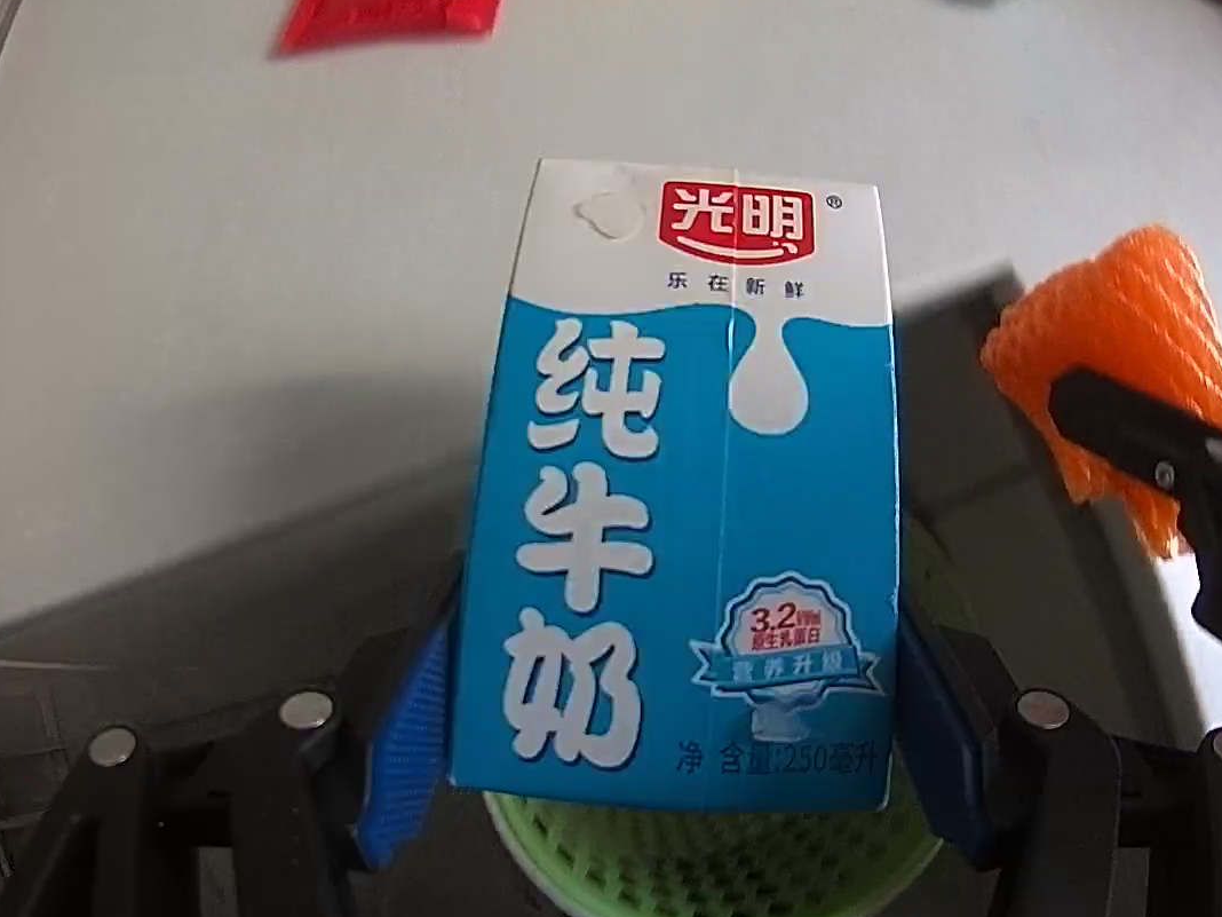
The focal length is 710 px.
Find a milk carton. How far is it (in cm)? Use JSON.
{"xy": [680, 601], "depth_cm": 9.4}
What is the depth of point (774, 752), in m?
0.088
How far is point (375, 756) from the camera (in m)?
0.067
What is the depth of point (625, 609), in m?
0.094
